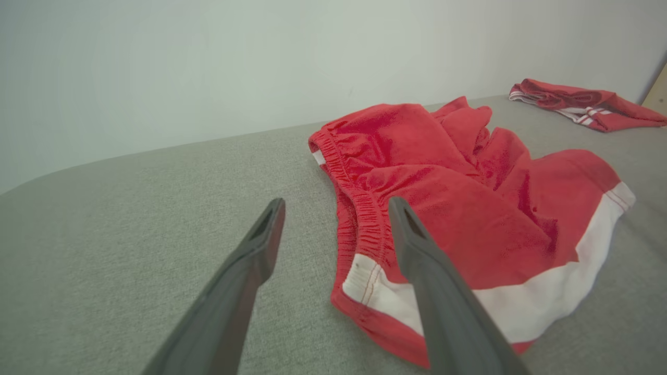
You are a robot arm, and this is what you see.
**Need depth of the surface at (342, 63) from the camera. Answer in centimeters. No need to be exact.**
55

**Is the surface at (354, 166) less than 56 centimetres from the camera? (yes/no)**
Yes

**Straight-line distance, the surface at (342, 63) to the surface at (423, 52)? Answer in centimeters. No need to be exact.**
21

**Is the surface at (596, 128) out past 18 centimetres from the camera? (yes/no)**
Yes

**depth check: the surface at (363, 114) beyond the surface at (510, 281)? (yes/no)**
Yes

